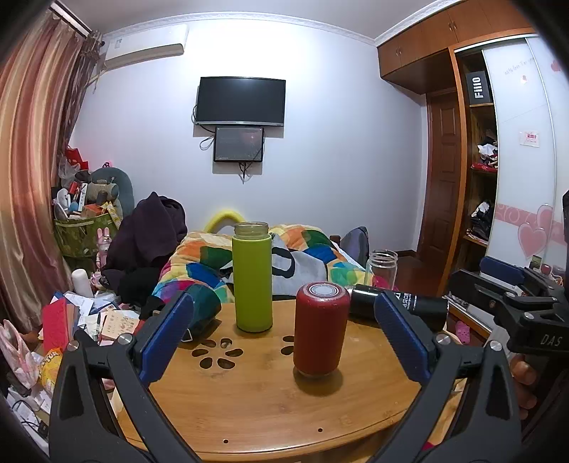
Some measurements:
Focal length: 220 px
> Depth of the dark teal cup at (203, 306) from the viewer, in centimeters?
32.3
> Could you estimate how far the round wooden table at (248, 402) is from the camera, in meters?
0.196
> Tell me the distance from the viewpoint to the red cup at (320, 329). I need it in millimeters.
213
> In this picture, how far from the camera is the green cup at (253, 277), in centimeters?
32.7
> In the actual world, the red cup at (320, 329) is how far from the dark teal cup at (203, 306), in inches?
8.0
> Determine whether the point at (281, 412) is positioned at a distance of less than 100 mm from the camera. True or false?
False
